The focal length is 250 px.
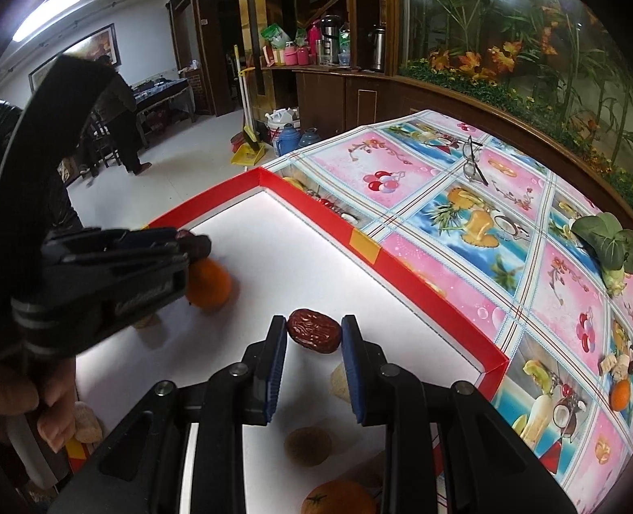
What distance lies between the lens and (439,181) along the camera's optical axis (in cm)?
25.5

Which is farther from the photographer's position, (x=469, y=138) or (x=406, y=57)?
(x=406, y=57)

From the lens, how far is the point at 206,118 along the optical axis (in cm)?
281.3

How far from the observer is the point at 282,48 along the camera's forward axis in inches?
46.36

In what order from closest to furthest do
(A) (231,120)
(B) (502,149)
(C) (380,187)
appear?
(C) (380,187) → (B) (502,149) → (A) (231,120)

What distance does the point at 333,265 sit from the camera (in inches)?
6.79

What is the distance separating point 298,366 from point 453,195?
232mm

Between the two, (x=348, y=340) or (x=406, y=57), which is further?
(x=406, y=57)

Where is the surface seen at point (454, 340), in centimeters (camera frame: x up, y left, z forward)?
(-5.0, -8.4, 12.9)

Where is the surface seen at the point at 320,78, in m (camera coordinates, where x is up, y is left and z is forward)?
(0.964, -0.027, 1.098)

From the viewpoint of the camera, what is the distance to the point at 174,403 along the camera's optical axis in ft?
0.18

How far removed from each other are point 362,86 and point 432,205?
44.84 inches

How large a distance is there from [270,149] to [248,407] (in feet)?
6.59

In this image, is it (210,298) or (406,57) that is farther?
(406,57)

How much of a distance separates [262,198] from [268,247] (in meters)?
0.06

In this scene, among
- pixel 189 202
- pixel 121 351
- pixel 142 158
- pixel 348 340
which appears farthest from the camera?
pixel 142 158

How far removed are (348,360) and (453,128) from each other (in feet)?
1.45

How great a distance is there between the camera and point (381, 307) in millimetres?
151

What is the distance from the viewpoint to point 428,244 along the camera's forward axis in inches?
7.53

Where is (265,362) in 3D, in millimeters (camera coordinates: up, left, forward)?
(-35, 17, 77)

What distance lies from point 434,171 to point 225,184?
0.780 ft

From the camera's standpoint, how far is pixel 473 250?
18.6cm

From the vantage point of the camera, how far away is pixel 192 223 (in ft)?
0.66
